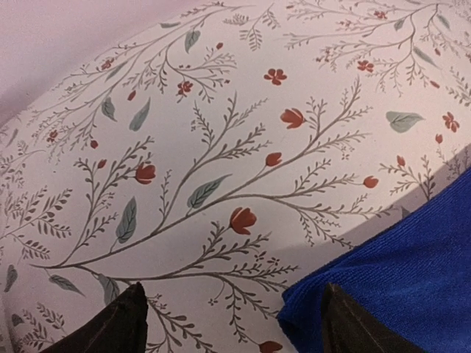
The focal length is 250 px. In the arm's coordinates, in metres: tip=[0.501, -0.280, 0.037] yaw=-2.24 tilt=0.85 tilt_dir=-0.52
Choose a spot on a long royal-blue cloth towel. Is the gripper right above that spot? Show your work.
Long royal-blue cloth towel: pixel (408, 275)
Where the gripper would land: (245, 292)
Offset right in the image ≈ 0.086 m
Offset up in the image ≈ 0.001 m
Image right, in the arm's axes = (cos(yaw), sin(yaw)) = (cos(-2.24), sin(-2.24)) = (-0.620, -0.784)
Image up, in the arm's axes = (-sin(yaw), cos(yaw)) = (0.784, -0.620)
Move = offset right * image right + offset up * image up = 0.086 * (-0.620, -0.784) + 0.001 * (0.784, -0.620) = (-0.053, -0.068) m
Goal = tip + move = (0.501, -0.280) + (-0.053, -0.068) = (0.448, -0.348) m
Length of the move = sqrt((-0.053)^2 + (-0.068)^2) = 0.086 m
Lined up (within 0.02 m)? 0.086 >= 0.02, so no
